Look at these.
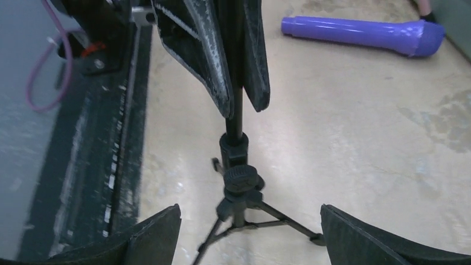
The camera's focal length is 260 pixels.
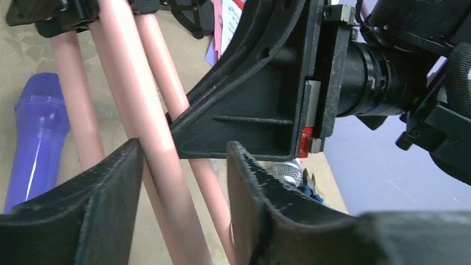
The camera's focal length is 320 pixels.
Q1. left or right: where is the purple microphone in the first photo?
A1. right

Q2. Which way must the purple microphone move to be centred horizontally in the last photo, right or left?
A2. right

